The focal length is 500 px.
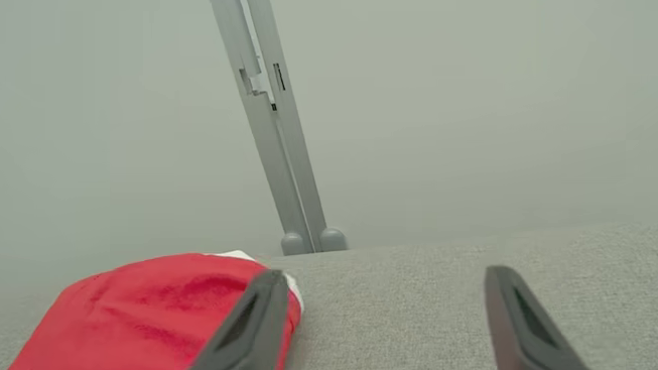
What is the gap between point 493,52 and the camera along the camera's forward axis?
66.7 centimetres

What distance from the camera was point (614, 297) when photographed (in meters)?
0.306

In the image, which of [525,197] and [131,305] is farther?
[525,197]

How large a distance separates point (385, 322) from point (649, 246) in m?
0.214

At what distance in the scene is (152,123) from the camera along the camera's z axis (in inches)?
31.76

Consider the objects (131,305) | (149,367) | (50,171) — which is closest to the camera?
(149,367)

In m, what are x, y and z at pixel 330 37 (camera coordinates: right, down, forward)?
(0.003, -0.199, 0.706)

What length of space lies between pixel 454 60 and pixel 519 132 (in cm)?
13.6

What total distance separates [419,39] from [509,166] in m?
0.222

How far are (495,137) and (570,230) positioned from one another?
317mm

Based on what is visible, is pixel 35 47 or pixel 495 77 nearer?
pixel 495 77

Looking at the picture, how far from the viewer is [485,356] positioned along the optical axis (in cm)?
28.1

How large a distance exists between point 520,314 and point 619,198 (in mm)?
728

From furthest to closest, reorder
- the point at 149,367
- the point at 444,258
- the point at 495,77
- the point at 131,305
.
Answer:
the point at 495,77, the point at 444,258, the point at 131,305, the point at 149,367

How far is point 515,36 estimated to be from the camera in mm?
655

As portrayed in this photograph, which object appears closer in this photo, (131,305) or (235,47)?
(131,305)

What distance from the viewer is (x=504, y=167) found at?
720mm

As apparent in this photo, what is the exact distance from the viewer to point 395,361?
0.293m

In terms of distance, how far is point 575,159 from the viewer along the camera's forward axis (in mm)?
695

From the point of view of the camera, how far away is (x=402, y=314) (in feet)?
1.116

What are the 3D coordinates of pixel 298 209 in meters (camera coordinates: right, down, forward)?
(-0.048, 0.041, 0.820)

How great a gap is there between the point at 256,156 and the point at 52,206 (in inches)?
15.49

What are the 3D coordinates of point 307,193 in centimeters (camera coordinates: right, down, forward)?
(-3.2, 1.4, 80.5)
